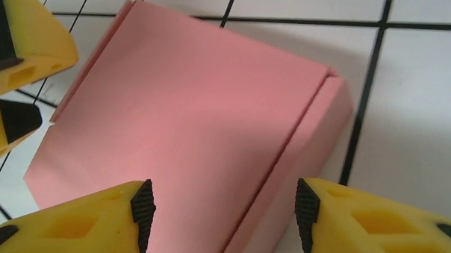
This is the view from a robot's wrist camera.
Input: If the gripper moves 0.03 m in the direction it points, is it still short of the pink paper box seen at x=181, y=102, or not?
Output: yes
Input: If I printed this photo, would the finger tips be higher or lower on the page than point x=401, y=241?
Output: higher
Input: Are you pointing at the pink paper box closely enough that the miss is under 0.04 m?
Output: yes
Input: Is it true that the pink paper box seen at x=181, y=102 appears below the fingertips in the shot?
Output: no
